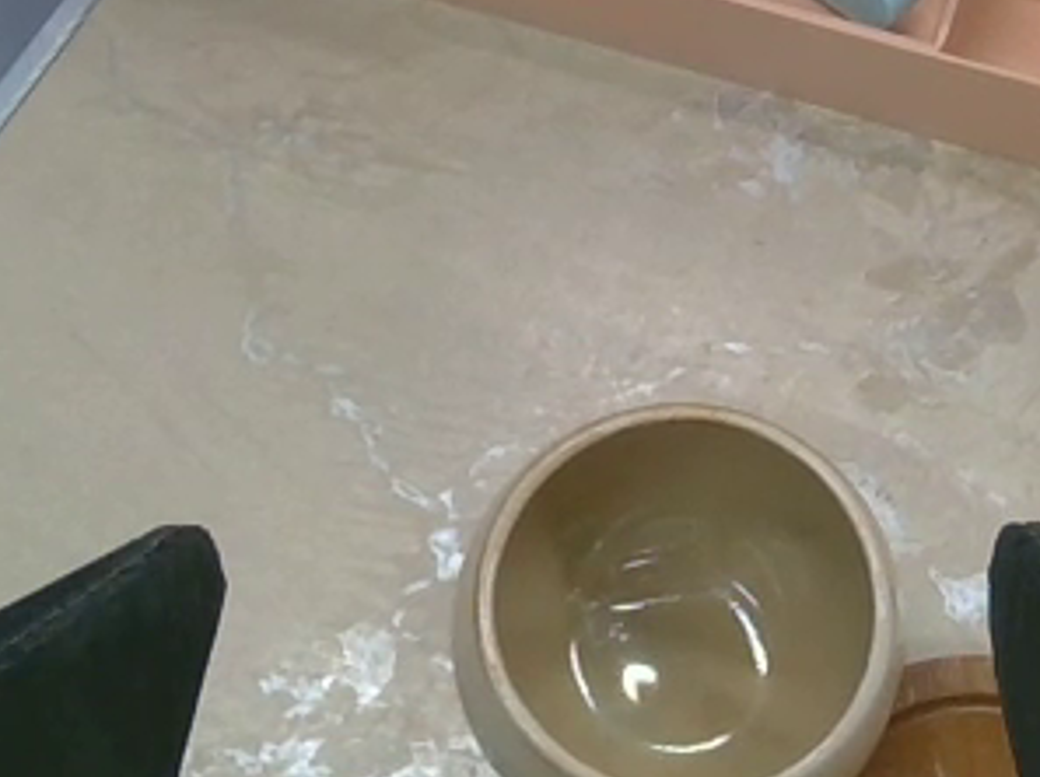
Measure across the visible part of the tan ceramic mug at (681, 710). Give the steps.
Actual span ≈ 8.6 cm
Edge pixels: (467, 713), (888, 709)
Span in pixels = √((888 − 467)² + (713 − 709)²) = 421 px
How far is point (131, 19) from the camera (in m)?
0.435
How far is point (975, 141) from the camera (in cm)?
41.9
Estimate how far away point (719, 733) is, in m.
0.348
